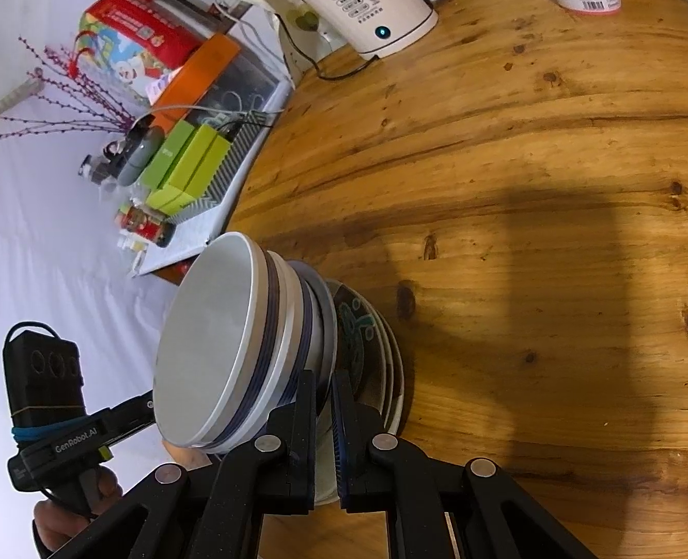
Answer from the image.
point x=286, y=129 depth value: 46.3 cm
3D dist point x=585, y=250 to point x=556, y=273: 2.2 cm
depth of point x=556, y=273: 13.9 cm
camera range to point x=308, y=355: 12.7 cm
